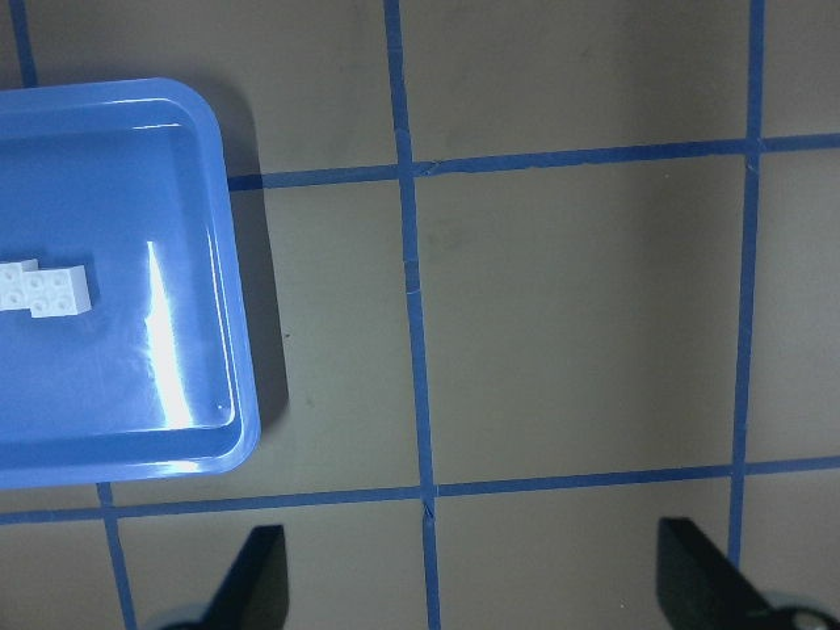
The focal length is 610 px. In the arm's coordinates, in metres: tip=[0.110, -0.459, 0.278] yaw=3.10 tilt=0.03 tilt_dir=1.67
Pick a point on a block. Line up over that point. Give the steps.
Block: pixel (13, 298)
Going straight down, the gripper lands at: (438, 338)
Offset right in the picture ~ -0.288 m
Offset up in the picture ~ 0.040 m
Picture right, in the arm's axes = (cos(yaw), sin(yaw)) = (cos(3.10), sin(3.10)) = (-0.999, 0.042)
Picture up, in the arm's axes = (-sin(yaw), cos(yaw)) = (-0.042, -0.999)
Move = offset right * picture right + offset up * picture up = -0.288 * (-0.999, 0.042) + 0.040 * (-0.042, -0.999) = (0.286, -0.052) m
Goal = tip + move = (0.110, -0.459) + (0.286, -0.052) = (0.396, -0.511) m
Length of the move = sqrt(0.286**2 + (-0.052)**2) = 0.291 m
Lined up before moving (within 0.02 m)? 0.291 >= 0.02, so no
